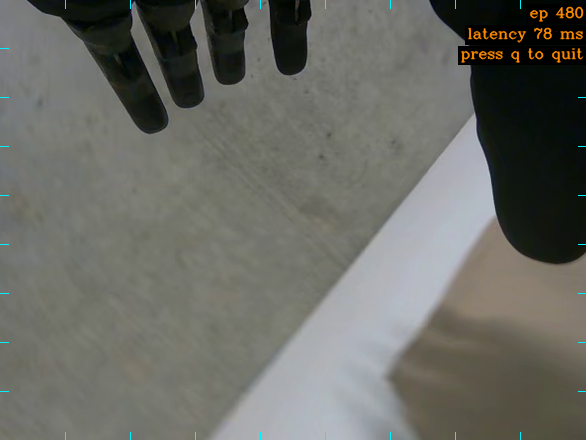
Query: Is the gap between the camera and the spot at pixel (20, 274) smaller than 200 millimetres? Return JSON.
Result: {"estimate": false}
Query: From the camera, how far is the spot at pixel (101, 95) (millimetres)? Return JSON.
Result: {"estimate_mm": 550}
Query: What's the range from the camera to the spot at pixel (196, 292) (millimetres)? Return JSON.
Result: {"estimate_mm": 554}
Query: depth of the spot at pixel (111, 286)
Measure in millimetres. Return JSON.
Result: {"estimate_mm": 529}
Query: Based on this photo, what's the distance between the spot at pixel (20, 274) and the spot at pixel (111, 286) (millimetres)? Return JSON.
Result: {"estimate_mm": 111}
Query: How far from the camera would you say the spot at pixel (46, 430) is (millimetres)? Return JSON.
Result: {"estimate_mm": 496}
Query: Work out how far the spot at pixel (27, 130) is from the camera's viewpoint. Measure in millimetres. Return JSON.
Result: {"estimate_mm": 523}
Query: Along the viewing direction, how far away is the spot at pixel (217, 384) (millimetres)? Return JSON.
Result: {"estimate_mm": 549}
